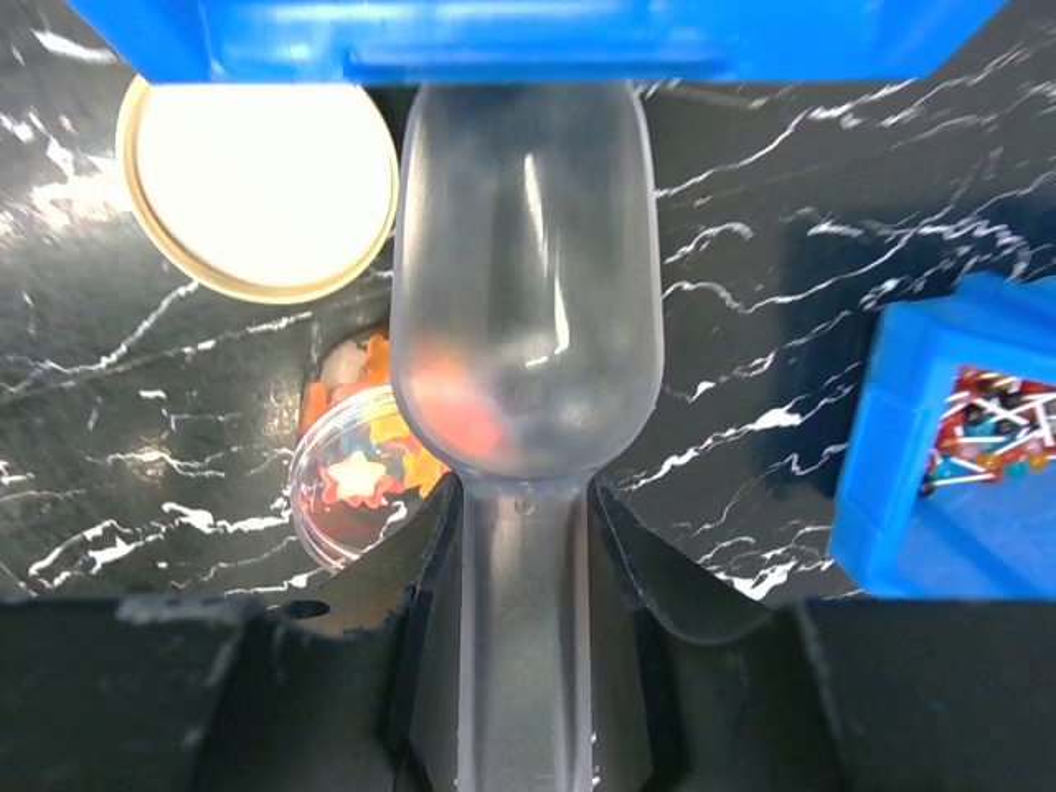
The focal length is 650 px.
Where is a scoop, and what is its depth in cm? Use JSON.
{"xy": [525, 330], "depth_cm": 12.6}
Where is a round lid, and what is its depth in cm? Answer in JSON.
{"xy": [261, 185], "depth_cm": 21.9}
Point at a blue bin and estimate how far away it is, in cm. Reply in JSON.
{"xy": [974, 540], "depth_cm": 35.6}
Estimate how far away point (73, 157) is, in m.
0.204
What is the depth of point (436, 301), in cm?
13.0
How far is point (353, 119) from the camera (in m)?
0.214
